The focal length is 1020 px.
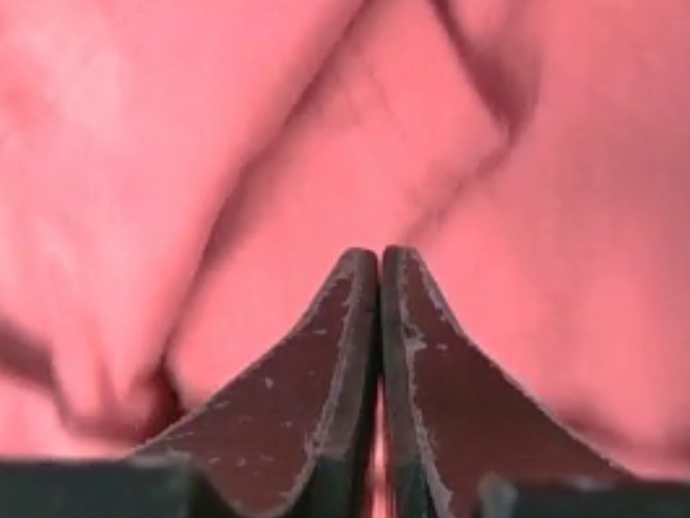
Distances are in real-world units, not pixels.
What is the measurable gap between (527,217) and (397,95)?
0.03 metres

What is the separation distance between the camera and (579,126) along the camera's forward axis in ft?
0.55

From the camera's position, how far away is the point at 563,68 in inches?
6.58

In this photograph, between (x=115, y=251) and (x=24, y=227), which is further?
(x=24, y=227)

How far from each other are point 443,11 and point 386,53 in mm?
12

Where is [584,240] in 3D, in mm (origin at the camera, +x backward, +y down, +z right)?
(-174, -3, 41)

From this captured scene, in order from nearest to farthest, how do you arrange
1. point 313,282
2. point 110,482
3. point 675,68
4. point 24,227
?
point 110,482
point 675,68
point 313,282
point 24,227

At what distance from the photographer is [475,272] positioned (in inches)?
7.23

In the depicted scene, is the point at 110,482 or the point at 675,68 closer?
the point at 110,482

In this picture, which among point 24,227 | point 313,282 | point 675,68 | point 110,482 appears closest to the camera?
point 110,482

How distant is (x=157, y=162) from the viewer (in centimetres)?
19.2

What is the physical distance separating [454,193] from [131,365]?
7.6cm

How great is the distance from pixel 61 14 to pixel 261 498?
16.1cm

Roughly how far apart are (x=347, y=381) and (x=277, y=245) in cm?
10.0

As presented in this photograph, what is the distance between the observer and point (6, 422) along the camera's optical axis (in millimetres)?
238

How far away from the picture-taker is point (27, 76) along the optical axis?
0.21 m

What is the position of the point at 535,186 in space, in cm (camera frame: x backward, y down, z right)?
(-17.5, -1.3, 3.3)

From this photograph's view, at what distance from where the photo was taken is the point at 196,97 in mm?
185

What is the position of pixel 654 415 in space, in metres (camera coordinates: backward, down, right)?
(-0.176, 0.026, 0.053)

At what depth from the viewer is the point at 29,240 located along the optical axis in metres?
0.24

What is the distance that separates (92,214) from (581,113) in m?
0.10

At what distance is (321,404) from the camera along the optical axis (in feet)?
0.30

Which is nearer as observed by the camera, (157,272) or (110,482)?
(110,482)
